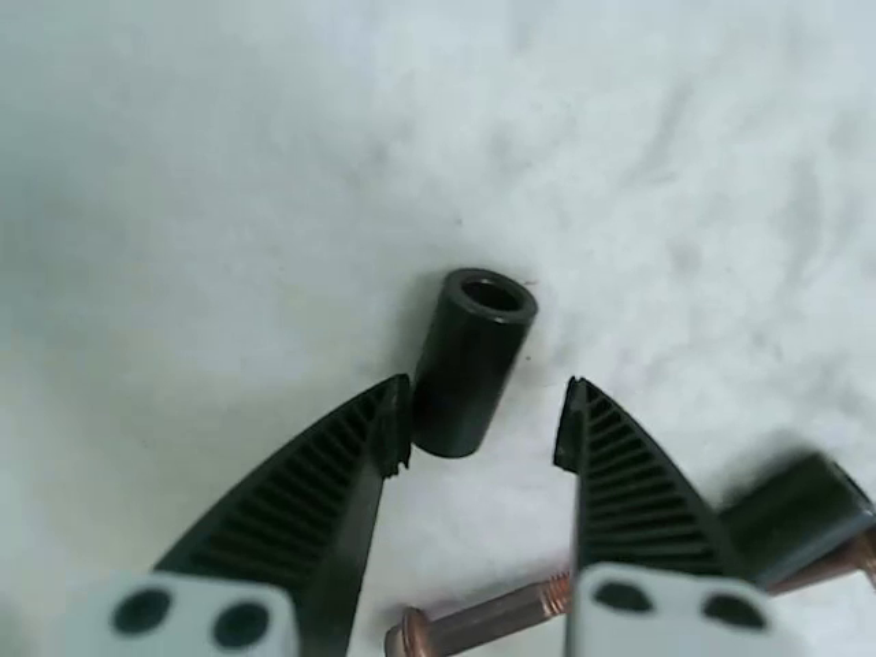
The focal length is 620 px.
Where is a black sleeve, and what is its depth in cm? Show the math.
Location: (471, 359)
Edges: (426, 450), (499, 274)
Span in the image = √((499 − 426)² + (450 − 274)²) = 191 px
Physical span ≈ 4.2 cm
Depth = focal length × physical span ÷ span in the image = 620 × 4.2 ÷ 191 = 13.6 cm
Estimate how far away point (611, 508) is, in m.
0.10
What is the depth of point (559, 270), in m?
0.13
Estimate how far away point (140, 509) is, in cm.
15.8
